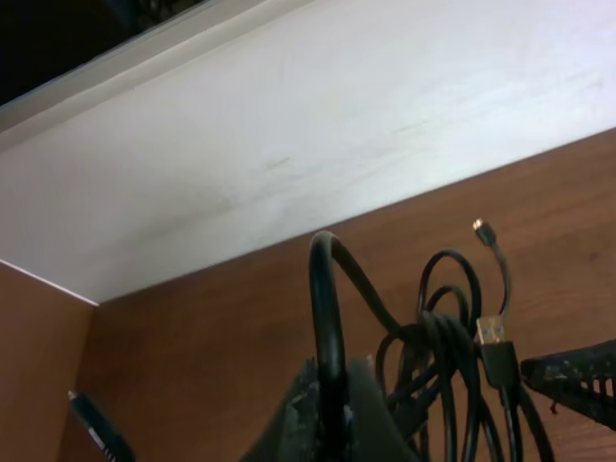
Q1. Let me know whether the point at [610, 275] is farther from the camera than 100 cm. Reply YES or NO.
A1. NO

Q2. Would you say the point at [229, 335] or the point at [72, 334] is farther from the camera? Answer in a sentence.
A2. Checking the point at [229, 335] against the point at [72, 334], the farther from the camera turns out to be the point at [72, 334].

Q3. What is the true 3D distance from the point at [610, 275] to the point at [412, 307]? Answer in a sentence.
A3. Measured point to point, the point at [610, 275] and the point at [412, 307] are 25.7 cm apart.

